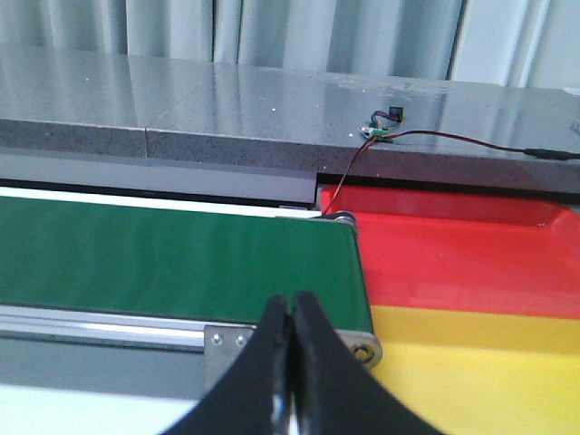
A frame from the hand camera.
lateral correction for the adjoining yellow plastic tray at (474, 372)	right
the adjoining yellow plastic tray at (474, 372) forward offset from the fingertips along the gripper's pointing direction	7 inches
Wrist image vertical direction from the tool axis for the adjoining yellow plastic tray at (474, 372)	down
